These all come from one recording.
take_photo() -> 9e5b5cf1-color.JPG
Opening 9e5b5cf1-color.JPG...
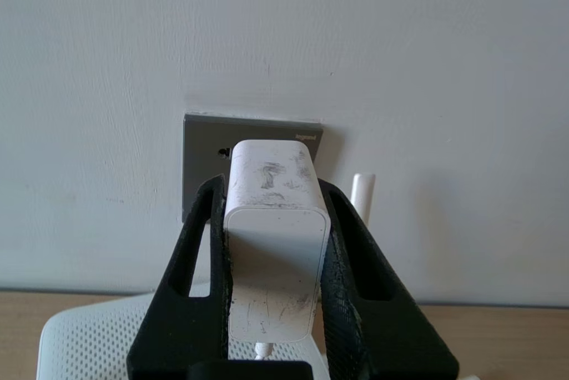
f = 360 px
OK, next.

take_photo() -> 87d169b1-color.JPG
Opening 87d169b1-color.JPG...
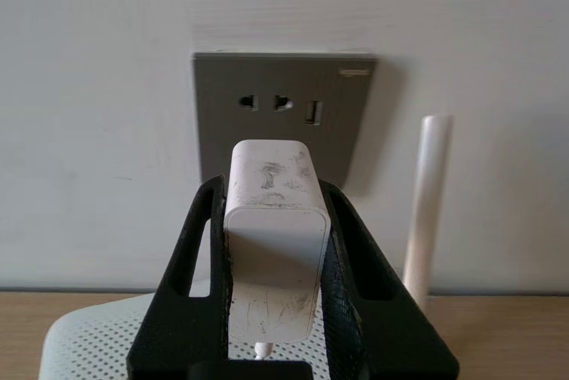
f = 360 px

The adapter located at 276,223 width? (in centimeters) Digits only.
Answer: 2.7
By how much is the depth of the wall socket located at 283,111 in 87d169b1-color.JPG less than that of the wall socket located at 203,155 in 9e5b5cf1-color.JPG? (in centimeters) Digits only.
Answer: 5.2
